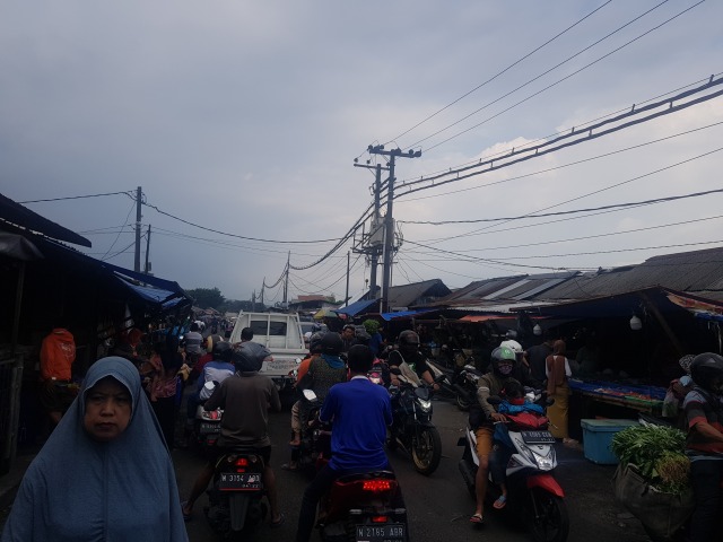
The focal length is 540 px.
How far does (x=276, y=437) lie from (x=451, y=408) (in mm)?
5080

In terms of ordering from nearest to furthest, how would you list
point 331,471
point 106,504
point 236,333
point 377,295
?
point 106,504
point 331,471
point 236,333
point 377,295

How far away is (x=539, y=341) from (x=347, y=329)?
5.19 m

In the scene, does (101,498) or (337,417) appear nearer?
(101,498)

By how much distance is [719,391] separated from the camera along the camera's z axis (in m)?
4.25

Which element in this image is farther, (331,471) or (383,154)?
(383,154)

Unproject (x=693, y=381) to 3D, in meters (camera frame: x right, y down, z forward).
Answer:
(2.78, 0.92, 4.54)

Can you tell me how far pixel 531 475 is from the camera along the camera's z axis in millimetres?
4730

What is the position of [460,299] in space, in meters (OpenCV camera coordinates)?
(4.04, 1.18, 22.11)

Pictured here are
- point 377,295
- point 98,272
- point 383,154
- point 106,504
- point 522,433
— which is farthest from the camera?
point 377,295

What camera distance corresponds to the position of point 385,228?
20.3 meters

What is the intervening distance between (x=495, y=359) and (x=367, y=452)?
7.14 ft

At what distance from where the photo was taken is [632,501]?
14.4 ft

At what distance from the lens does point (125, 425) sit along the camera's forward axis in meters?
2.13

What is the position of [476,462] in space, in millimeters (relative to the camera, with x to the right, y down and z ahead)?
(1144, 1910, 5398)

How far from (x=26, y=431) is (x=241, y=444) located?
14.2 feet

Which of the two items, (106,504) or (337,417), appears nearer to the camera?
(106,504)

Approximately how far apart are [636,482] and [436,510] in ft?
6.67

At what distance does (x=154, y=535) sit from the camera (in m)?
2.07

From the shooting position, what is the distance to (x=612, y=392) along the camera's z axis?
27.9 ft

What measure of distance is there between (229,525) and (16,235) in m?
3.51

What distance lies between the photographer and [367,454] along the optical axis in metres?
3.95

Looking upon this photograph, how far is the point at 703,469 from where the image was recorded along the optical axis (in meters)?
4.12
